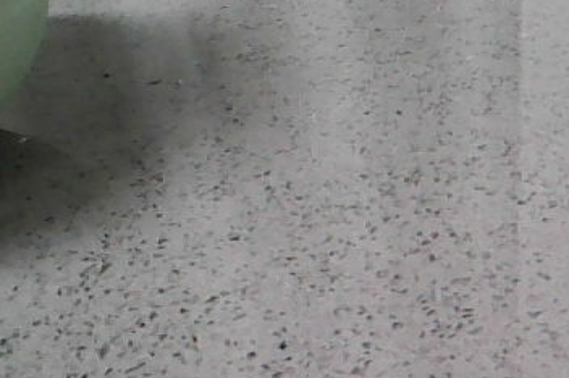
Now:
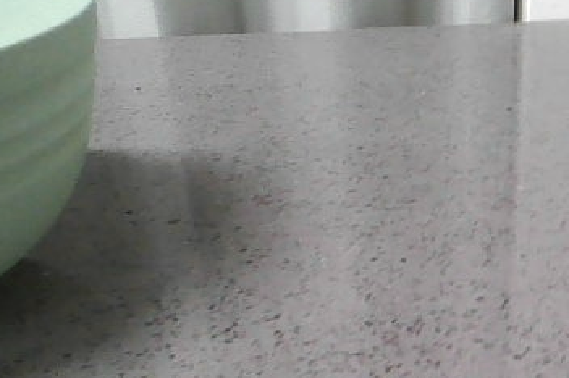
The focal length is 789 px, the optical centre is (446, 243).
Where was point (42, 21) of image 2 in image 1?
out of view
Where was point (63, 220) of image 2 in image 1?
[38, 86]
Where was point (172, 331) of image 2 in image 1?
[157, 191]
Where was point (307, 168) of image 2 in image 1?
[294, 25]
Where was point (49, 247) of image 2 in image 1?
[25, 114]
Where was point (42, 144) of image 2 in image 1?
out of view
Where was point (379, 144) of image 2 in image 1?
out of view
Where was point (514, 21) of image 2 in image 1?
out of view
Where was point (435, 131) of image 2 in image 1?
out of view
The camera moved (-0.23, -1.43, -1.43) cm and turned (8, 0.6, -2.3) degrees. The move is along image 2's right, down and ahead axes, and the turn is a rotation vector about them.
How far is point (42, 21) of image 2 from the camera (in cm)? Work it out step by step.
Match in image 1: out of view, so can't triangulate
Depth: about 30.7 cm
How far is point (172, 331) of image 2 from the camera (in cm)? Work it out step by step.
Match in image 1: (157, 191)
Lens distortion: small
Corrected for the turn = (157, 191) rotated by (-8, -0.6, 2.3) degrees = (148, 290)
Parallax in y = 290 - 331 = -41 px
Pixels from centre = 290 - 243 = 47 px
Depth = (focal length * move down - pixels from centre * move ahead) / parallax = (789 * (-1.43) - 47 * (-1.43)) / (-41) = (-1128.27 - (-67.21)) / (-41) = -1061.06 / (-41) = 25.9 cm
